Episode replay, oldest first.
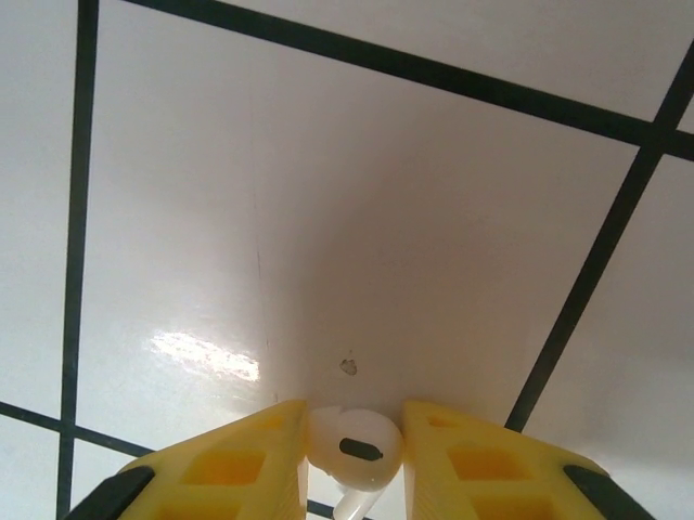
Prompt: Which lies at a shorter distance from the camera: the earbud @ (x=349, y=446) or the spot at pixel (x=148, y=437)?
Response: earbud @ (x=349, y=446)

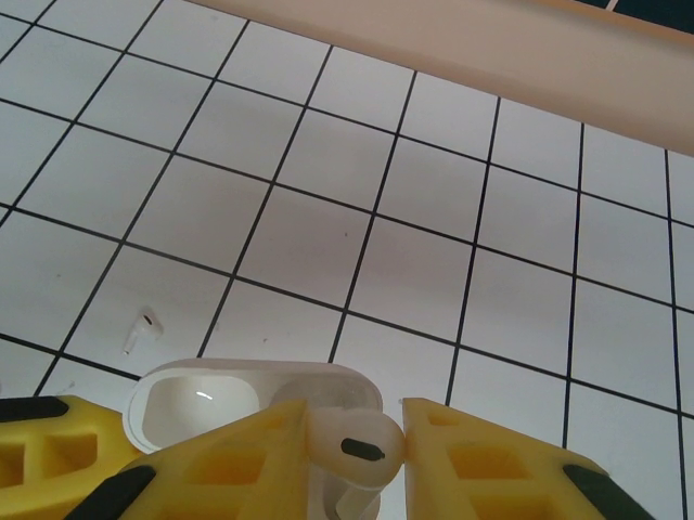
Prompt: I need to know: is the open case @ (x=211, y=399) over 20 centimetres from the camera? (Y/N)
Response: N

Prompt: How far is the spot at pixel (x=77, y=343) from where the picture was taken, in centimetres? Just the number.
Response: 32.7

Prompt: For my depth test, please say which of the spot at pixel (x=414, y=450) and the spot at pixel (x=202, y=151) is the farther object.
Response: spot at pixel (x=202, y=151)

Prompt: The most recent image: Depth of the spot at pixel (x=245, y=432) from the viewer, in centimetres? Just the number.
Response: 7.4

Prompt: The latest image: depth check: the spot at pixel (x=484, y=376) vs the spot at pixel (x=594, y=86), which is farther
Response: spot at pixel (x=594, y=86)

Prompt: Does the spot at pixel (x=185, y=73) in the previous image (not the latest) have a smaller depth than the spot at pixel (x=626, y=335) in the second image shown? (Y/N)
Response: Y

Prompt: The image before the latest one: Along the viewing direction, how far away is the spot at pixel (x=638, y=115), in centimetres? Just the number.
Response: 6.9

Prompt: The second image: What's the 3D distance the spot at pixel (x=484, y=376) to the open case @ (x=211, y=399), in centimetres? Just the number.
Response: 30.1

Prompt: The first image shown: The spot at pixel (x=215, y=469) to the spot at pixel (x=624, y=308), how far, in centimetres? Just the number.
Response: 7.9

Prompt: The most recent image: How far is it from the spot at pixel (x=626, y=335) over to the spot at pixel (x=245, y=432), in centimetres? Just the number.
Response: 41.6

